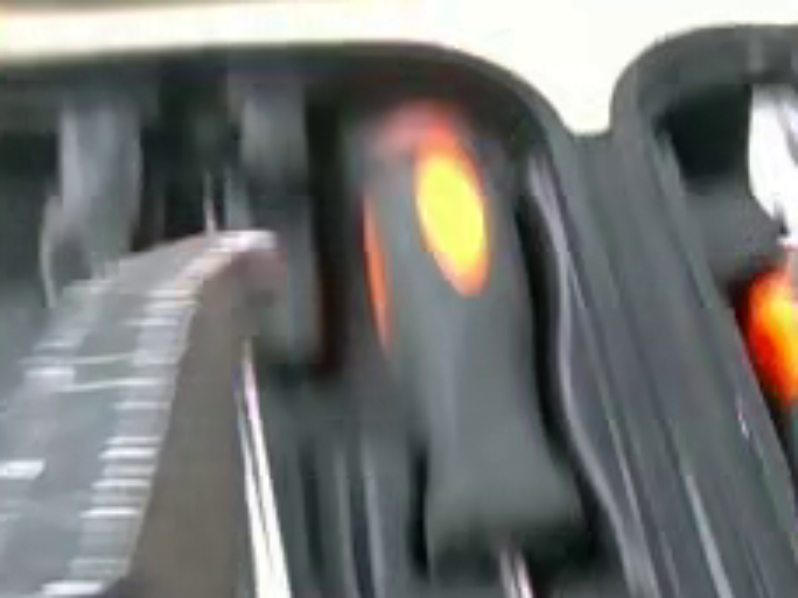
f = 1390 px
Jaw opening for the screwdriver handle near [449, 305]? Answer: about 2.3 centimeters
